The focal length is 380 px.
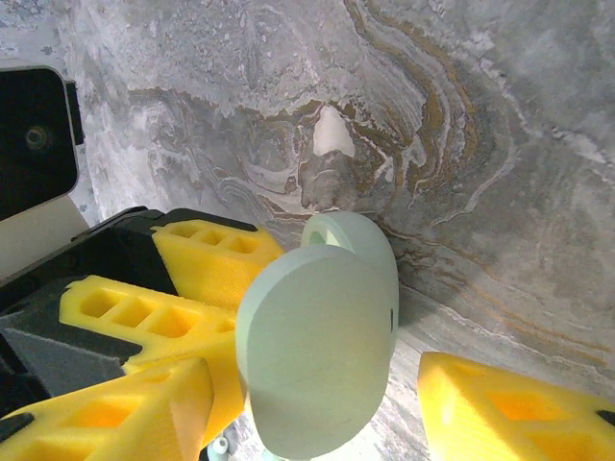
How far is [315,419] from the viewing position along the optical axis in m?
0.090

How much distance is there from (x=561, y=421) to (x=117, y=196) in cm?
45.4

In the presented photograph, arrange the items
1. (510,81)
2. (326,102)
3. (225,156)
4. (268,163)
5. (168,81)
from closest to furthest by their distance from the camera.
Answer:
(510,81) < (326,102) < (268,163) < (225,156) < (168,81)

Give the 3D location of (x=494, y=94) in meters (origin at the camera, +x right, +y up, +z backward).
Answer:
(0.044, 0.032, -0.088)

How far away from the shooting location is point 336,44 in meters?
0.122

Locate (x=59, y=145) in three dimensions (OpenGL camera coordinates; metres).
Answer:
(-0.085, 0.029, -0.127)

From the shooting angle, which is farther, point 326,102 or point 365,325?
point 326,102

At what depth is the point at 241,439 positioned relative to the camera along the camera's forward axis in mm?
280

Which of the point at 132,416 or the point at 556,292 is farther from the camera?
the point at 556,292

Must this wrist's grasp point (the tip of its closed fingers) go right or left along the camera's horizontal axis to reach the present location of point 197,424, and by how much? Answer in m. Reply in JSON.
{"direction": "left", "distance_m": 0.027}

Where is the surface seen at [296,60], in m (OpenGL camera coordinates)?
(-0.005, 0.064, -0.140)

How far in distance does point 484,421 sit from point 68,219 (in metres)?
0.149

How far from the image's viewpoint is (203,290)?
141mm

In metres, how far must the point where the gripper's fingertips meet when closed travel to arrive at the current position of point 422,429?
0.064

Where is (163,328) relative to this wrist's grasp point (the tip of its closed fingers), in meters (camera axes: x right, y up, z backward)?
(-0.040, 0.009, -0.007)

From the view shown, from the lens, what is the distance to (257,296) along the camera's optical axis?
0.083 m

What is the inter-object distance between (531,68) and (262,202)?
125 millimetres

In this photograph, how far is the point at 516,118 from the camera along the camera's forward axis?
3.35 inches

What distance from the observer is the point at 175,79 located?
23.0cm

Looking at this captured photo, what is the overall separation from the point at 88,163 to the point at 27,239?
18.57 inches

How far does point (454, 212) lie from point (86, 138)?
0.531 m

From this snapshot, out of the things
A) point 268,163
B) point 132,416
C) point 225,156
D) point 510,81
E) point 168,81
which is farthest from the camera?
point 168,81

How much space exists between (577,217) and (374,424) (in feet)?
0.368

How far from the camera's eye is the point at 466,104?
0.307ft

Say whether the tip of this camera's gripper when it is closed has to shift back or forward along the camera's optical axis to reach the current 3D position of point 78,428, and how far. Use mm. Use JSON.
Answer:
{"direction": "back", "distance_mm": 33}

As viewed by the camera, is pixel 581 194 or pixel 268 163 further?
pixel 268 163

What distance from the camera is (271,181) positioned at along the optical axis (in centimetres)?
17.1
